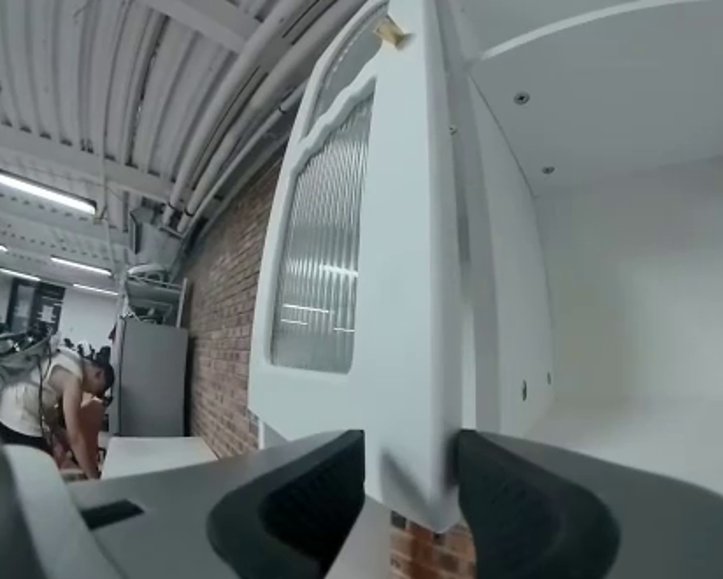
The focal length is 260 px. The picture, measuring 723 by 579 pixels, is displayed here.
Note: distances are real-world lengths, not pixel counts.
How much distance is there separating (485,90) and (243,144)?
5.636 ft

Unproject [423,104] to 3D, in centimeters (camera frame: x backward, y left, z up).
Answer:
(-12.5, -3.0, 10.0)

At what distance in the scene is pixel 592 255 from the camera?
27.6 centimetres

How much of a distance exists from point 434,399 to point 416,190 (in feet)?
0.301

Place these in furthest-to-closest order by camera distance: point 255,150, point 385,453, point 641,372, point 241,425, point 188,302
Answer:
1. point 188,302
2. point 255,150
3. point 241,425
4. point 641,372
5. point 385,453

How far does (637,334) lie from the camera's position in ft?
0.707

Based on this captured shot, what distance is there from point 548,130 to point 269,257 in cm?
37.0

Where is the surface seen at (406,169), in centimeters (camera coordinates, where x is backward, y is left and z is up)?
(-12.4, -2.1, 6.0)

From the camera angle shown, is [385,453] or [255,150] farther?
[255,150]

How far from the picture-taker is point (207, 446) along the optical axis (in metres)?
1.450

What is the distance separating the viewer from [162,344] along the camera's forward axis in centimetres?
185.4

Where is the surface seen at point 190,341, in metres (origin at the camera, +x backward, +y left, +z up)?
(-2.217, 1.539, -0.439)

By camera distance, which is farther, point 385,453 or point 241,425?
point 241,425

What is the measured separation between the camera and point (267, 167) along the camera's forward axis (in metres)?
1.602

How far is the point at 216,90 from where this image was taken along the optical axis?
1491 mm

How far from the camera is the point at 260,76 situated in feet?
4.592

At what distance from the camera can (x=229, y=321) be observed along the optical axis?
144.2 cm

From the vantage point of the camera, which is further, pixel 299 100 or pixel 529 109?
pixel 299 100

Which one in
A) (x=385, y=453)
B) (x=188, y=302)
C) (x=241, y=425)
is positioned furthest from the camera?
(x=188, y=302)

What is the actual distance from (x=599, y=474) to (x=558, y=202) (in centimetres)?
40.5

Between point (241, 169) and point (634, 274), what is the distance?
216.8cm

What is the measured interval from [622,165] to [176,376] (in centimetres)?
258.8

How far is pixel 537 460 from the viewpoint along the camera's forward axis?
0.058 m
